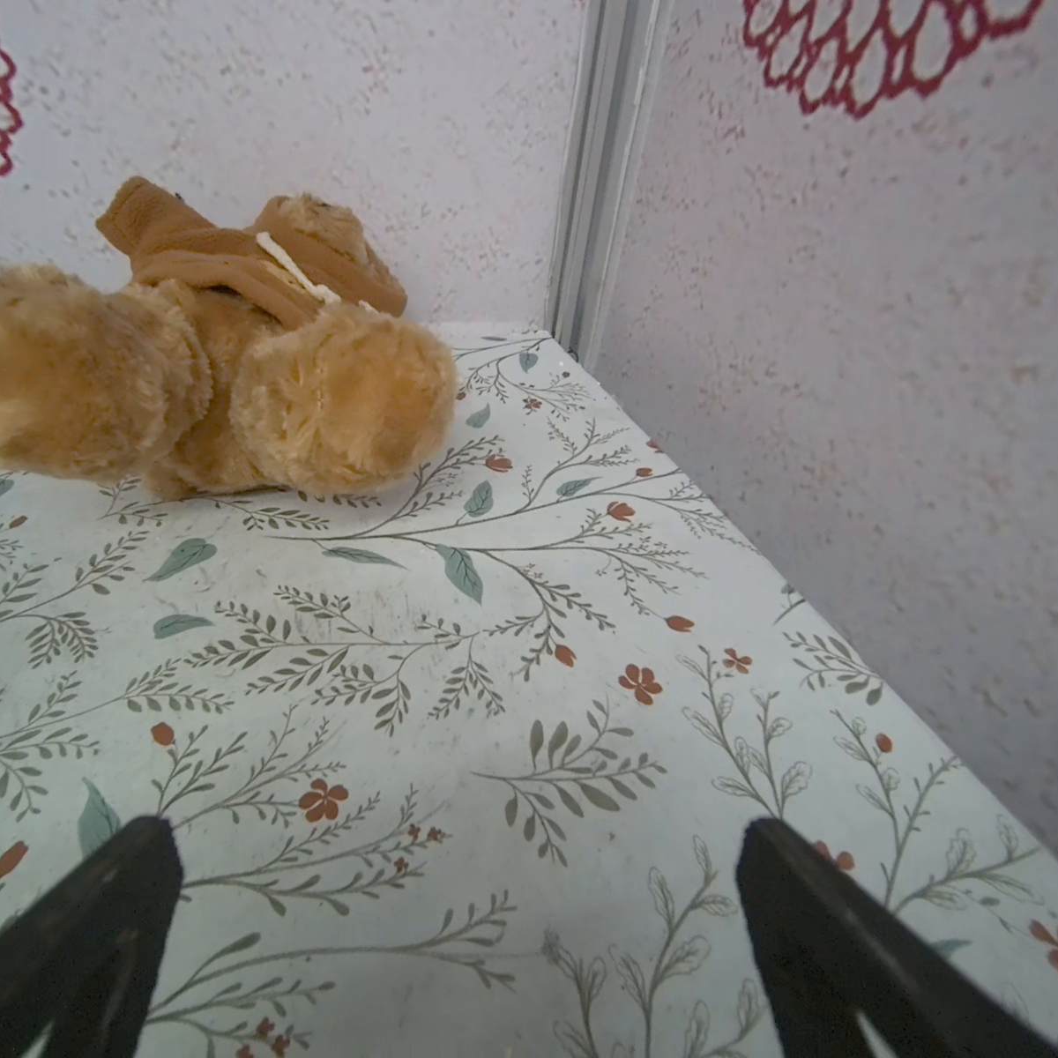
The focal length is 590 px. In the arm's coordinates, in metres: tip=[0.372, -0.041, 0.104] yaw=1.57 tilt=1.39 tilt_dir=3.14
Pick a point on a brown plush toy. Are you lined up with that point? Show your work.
Brown plush toy: pixel (249, 372)
Going straight down, the gripper lands at: (450, 1051)
Error right in the image ≈ -0.083 m
Error up in the image ≈ 0.167 m
Image right, in the arm's axes = (cos(yaw), sin(yaw)) = (cos(1.57), sin(1.57)) = (0.001, 1.000)
Image up, in the arm's axes = (-sin(yaw), cos(yaw)) = (-1.000, 0.001)
Move = error right * image right + error up * image up = -0.083 * (0.001, 1.000) + 0.167 * (-1.000, 0.001) = (-0.167, -0.083) m
Goal = tip + move = (0.372, -0.041) + (-0.167, -0.083) = (0.205, -0.124) m
Length of the move = sqrt((-0.167)^2 + (-0.083)^2) = 0.186 m
Lined up (within 0.02 m)? 0.186 >= 0.02, so no
